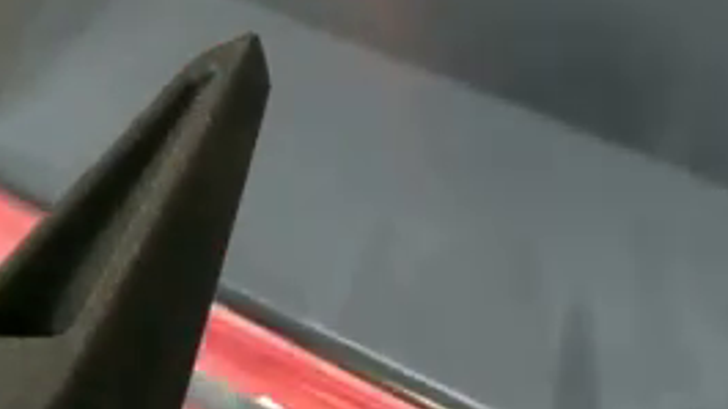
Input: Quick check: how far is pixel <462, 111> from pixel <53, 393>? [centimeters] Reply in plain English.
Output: 36 centimeters
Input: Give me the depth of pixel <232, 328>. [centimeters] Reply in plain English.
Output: I'd say 40 centimeters.
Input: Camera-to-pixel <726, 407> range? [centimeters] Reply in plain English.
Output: That's 34 centimeters.
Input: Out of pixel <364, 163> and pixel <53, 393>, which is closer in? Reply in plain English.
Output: Going with pixel <53, 393>.
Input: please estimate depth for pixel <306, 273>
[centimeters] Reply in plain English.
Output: Depth: 40 centimeters.
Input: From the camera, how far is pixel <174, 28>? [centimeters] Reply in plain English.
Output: 48 centimeters from the camera.
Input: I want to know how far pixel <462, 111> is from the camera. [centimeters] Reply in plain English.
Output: It's about 43 centimeters away.
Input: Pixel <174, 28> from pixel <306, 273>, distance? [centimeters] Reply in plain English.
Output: Estimated: 16 centimeters.
